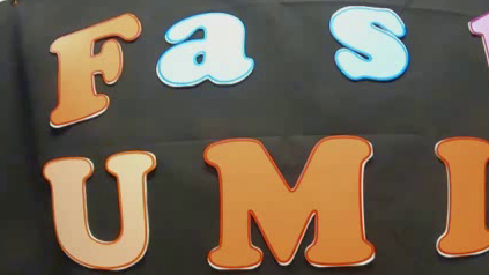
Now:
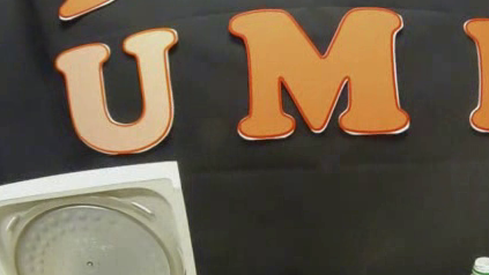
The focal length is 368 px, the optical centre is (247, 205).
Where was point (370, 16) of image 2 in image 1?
[341, 146]
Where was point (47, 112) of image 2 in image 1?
[35, 215]
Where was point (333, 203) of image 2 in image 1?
out of view
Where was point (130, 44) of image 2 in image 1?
[112, 163]
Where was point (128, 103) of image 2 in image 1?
[108, 222]
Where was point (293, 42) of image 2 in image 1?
[264, 174]
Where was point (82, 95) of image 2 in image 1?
[66, 208]
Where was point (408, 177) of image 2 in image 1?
out of view
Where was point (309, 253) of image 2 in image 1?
out of view
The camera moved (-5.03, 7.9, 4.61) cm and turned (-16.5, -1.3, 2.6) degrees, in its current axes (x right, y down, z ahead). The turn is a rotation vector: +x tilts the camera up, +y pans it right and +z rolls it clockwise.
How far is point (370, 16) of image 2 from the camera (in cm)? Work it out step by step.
Same point in image 1: (341, 146)
Lens distortion: too large to triangulate
Depth by eye ≈ 64.9 cm
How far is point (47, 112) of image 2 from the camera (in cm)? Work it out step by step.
Same point in image 1: (35, 215)
Lens distortion: too large to triangulate
Depth by eye ≈ 86.2 cm
